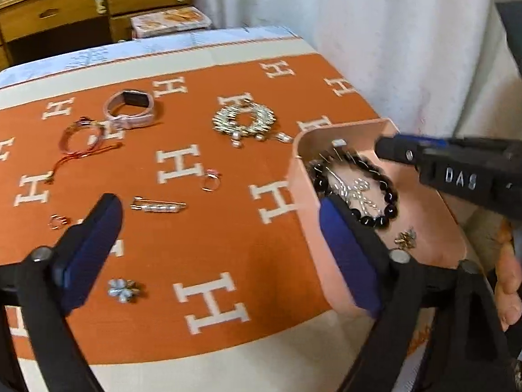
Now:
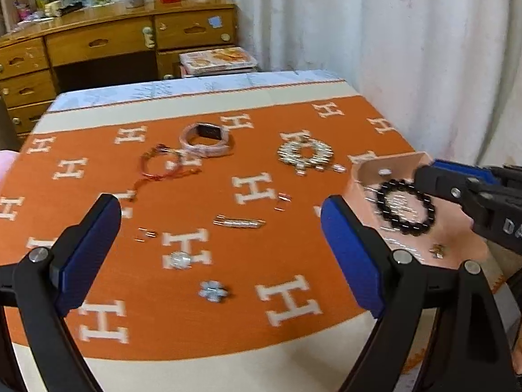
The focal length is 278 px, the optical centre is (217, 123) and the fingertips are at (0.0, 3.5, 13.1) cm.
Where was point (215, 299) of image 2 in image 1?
[126, 300]
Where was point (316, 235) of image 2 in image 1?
[249, 221]
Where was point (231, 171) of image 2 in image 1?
[156, 144]
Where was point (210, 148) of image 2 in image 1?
[132, 118]
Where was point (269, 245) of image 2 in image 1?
[191, 234]
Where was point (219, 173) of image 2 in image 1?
[142, 147]
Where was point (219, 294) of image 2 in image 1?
[130, 294]
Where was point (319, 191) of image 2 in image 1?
[257, 166]
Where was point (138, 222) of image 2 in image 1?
[52, 207]
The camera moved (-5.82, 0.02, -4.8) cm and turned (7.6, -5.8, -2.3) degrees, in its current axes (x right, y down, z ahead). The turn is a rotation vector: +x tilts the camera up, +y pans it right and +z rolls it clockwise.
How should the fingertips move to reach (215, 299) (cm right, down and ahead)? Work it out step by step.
In image 1: (126, 300)
Lens distortion: too large to triangulate
Depth: about 21.0 cm
Right of the camera: about -0.2 cm
Down from the camera: about 15.5 cm
Offset = (right, down, depth) - fingertips = (-0.2, 15.5, 21.0) - (0.0, 3.5, 13.1) = (-0.2, 12.0, 7.9) cm
Between the fingers? no
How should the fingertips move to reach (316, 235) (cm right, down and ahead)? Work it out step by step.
In image 1: (249, 221)
Lens distortion: too large to triangulate
Depth: about 26.9 cm
Right of the camera: about 10.7 cm
Down from the camera: about 12.0 cm
Offset = (right, down, depth) - fingertips = (10.7, 12.0, 26.9) - (0.0, 3.5, 13.1) = (10.7, 8.5, 13.8) cm
Between the fingers? no
